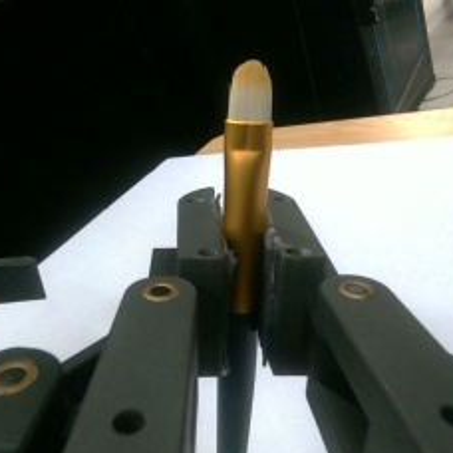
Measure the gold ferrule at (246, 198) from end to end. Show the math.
True size ≈ 4.3 cm
Opposite edges: (244, 313), (248, 122)
Size in the image = √((248 - 244)² + (313 - 122)²) = 191 px
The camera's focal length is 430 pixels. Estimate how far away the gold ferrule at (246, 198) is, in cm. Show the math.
Distance = focal length · true size / size in the image = 430 · 4.3 / 191 = 9.7 cm
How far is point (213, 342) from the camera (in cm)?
8.8
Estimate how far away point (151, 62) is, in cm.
136.6
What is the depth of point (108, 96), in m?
1.261
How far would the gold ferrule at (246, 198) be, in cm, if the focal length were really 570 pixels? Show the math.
Distance = focal length · true size / size in the image = 570 · 4.3 / 191 = 12.8 cm
